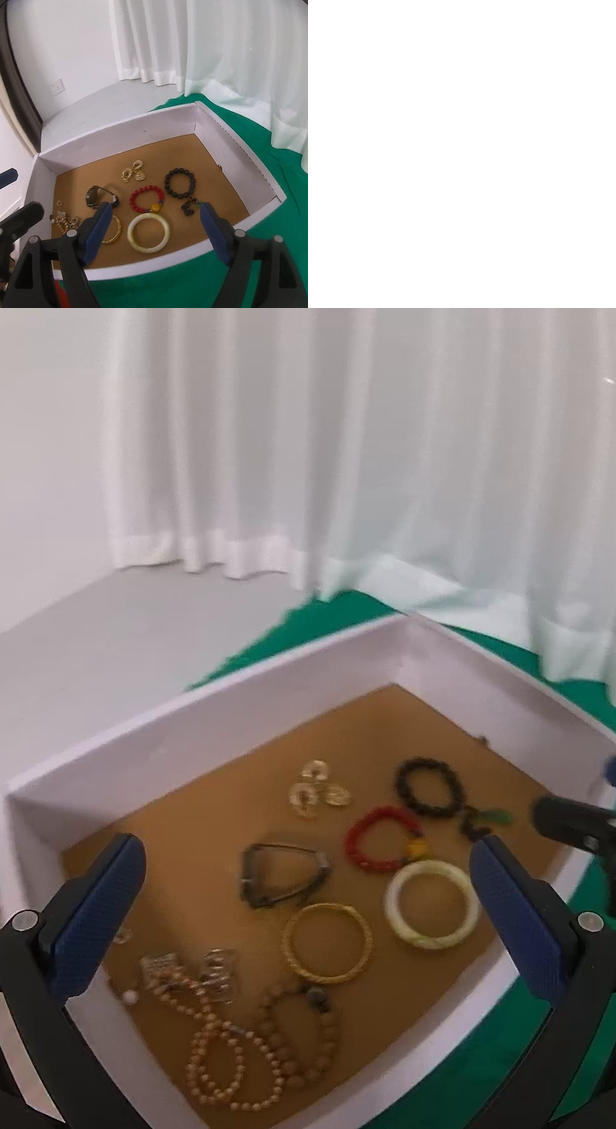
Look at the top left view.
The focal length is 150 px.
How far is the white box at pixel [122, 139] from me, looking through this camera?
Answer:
Roughly 37 cm
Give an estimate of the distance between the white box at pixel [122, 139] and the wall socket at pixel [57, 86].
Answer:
Roughly 74 cm
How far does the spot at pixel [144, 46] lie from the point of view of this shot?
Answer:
Roughly 65 cm
